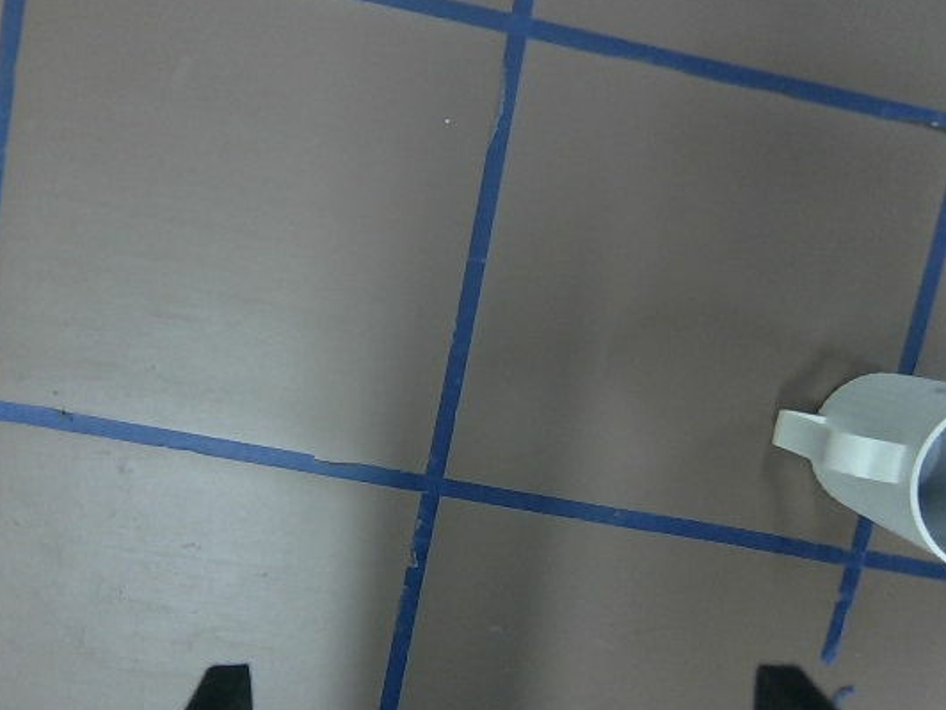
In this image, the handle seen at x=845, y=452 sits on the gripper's right.
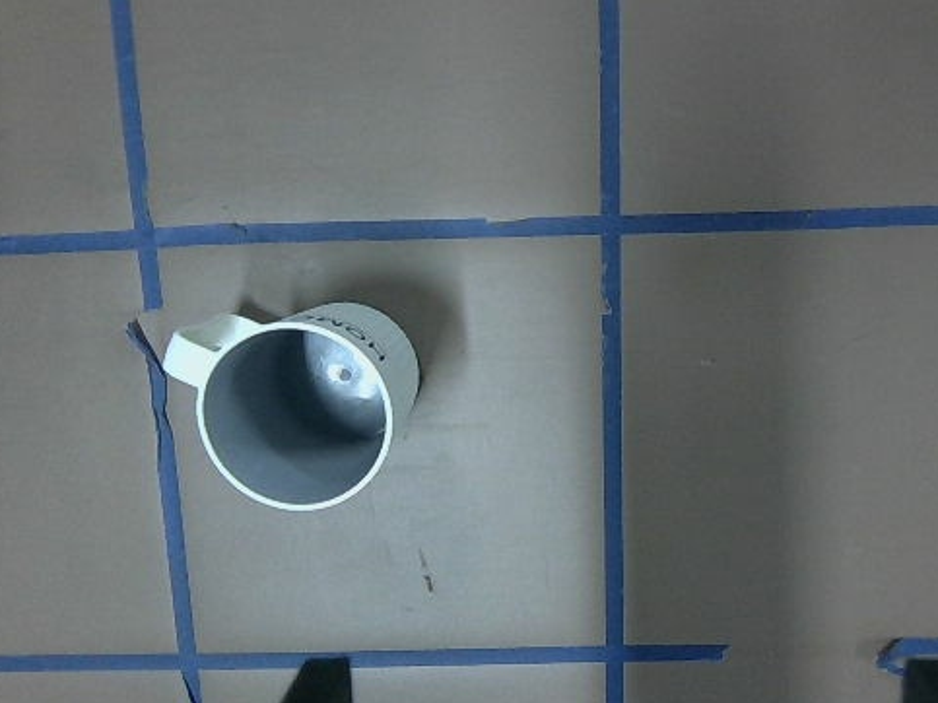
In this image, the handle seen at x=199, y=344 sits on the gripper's left.
